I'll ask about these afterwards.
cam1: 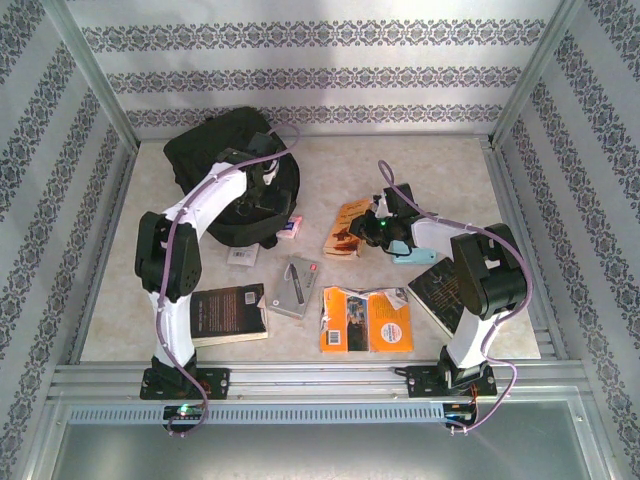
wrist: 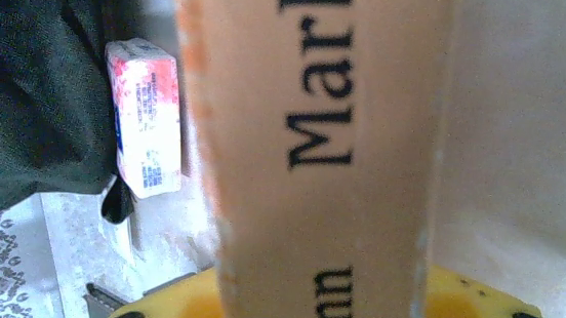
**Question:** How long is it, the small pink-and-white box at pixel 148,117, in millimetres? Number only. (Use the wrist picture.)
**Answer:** 91

